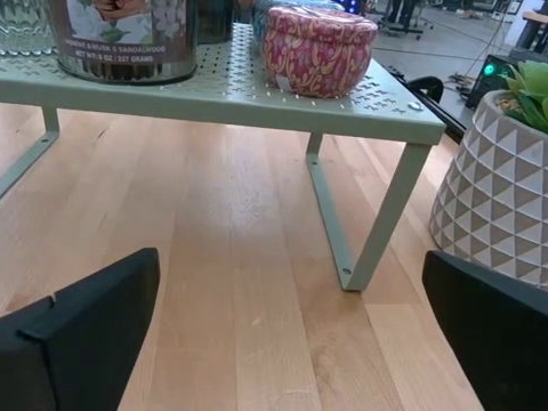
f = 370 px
<question>How far away does the spot at pixel <274, 368> sit from the point where this was shot?</question>
<answer>I'd say 215 mm.</answer>
<question>How far away does the spot at pixel <461, 389> sit from the point where this was shot?</question>
<answer>I'd say 222 mm.</answer>
<question>How far away does the spot at pixel <210, 106> sit from the point where this was shot?</question>
<answer>I'd say 182 mm.</answer>
<question>How far away does the spot at pixel <136, 46> sit from the point where this was shot?</question>
<answer>I'd say 173 mm.</answer>
<question>How far away does the spot at pixel <110, 285> sit from the point where this was shot?</question>
<answer>I'd say 78 mm.</answer>
